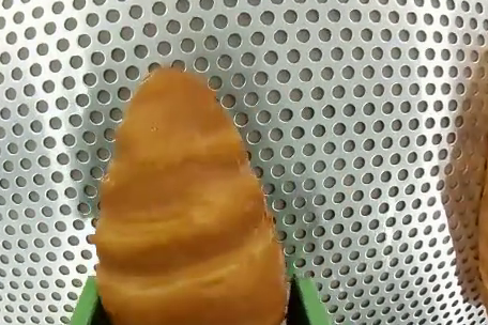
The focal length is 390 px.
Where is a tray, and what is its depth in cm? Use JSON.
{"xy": [338, 46], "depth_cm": 12.8}
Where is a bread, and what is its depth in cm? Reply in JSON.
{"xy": [187, 241], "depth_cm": 10.9}
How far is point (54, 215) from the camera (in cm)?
15.0
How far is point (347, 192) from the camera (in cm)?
14.7
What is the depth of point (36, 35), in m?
0.126
